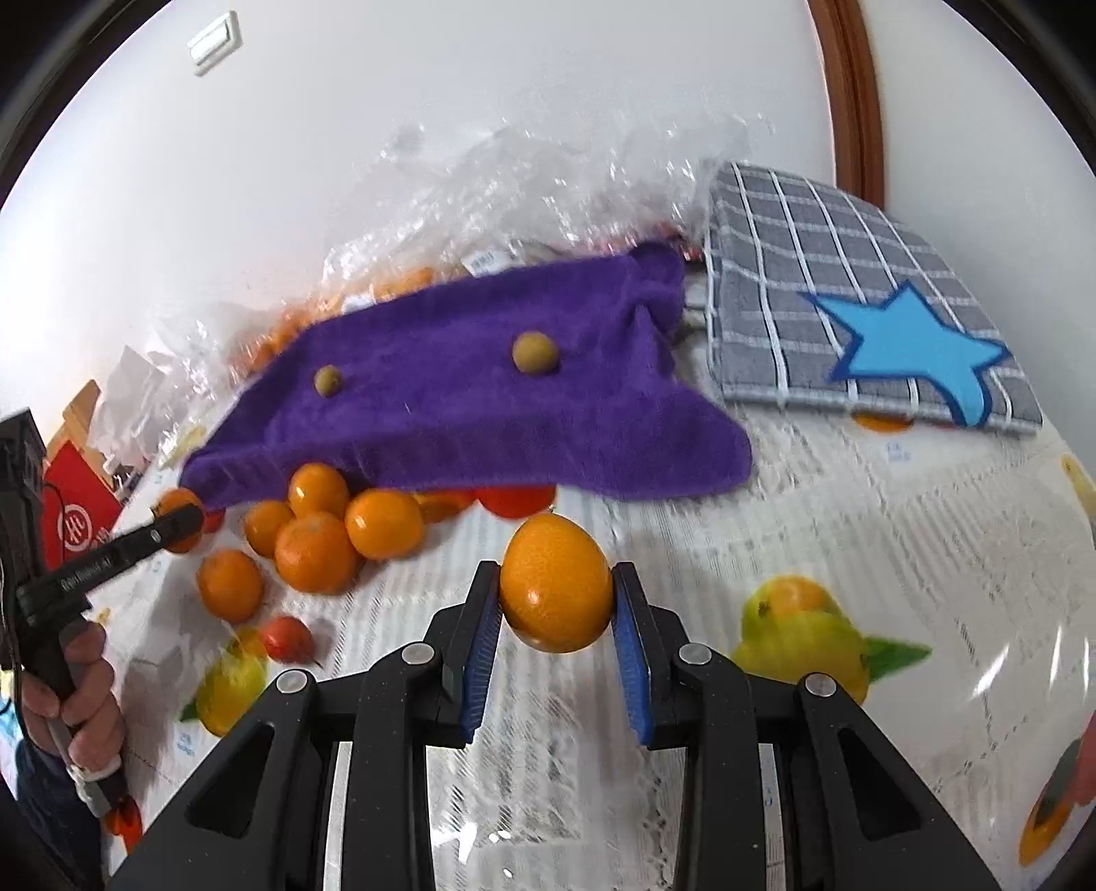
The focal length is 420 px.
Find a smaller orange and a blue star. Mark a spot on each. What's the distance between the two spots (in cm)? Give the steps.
Smaller orange: at (554, 582), depth ≈ 10.1 cm
Blue star: at (856, 308), depth ≈ 21.9 cm
Offset in the image plane ≈ 24.7 cm
Depth offset = 21.9 − 10.1 = 11.8 cm
Straight-line distance = √(offset in the image plane² + depth offset²) = √(24.7² + 11.8²) = 27.4 cm
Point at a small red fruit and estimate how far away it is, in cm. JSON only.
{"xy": [287, 637], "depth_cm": 14.1}
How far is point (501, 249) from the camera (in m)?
0.371
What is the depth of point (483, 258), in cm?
37.1
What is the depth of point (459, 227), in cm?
39.5
